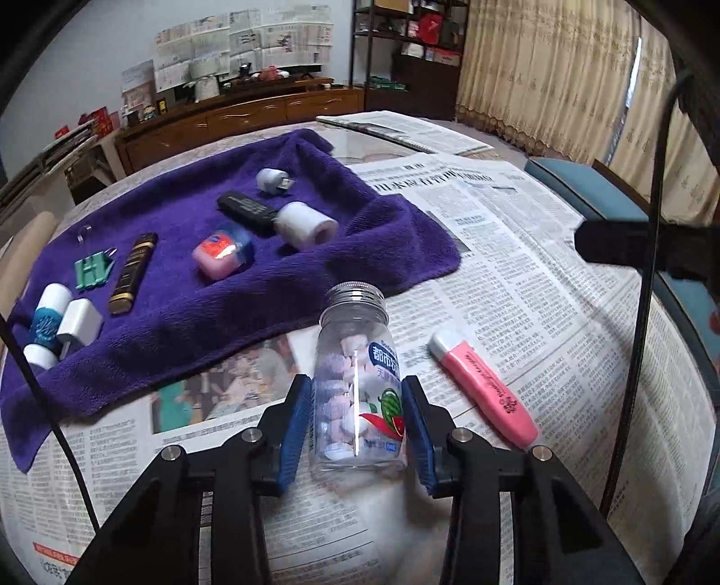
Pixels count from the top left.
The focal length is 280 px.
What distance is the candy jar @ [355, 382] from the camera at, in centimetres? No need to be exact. That's 10 centimetres.
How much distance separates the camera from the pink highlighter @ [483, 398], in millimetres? The pink highlighter @ [483, 398] sits about 118 millimetres away.
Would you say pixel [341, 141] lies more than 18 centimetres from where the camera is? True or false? True
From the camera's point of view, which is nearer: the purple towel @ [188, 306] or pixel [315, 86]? The purple towel @ [188, 306], by the look of it.
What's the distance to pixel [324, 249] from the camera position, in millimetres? Close to 134 millimetres.
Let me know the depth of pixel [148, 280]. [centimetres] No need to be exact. Depth: 16 centimetres.
